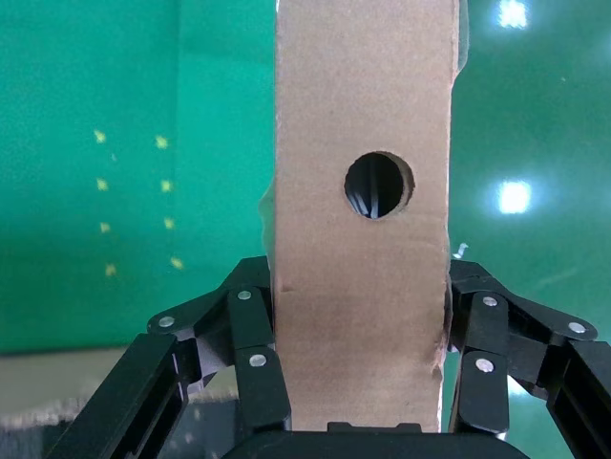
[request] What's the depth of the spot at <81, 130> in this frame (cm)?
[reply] 49 centimetres
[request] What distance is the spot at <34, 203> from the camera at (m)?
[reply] 0.48 metres
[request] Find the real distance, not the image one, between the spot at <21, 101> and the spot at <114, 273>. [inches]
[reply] 8 inches
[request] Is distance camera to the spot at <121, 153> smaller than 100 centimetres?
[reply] Yes
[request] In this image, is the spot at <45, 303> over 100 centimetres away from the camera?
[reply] No
